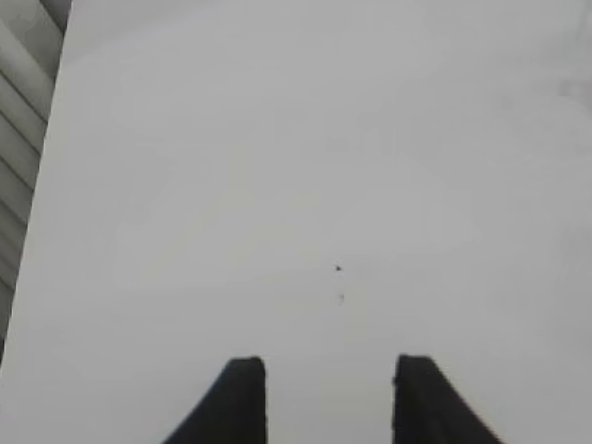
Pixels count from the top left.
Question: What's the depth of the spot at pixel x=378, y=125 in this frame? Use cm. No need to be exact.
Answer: 50

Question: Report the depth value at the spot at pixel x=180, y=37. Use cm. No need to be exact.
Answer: 63

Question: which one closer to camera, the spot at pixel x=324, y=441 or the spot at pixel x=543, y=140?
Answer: spot at pixel x=324, y=441

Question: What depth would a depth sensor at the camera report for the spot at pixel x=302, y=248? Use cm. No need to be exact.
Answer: 46

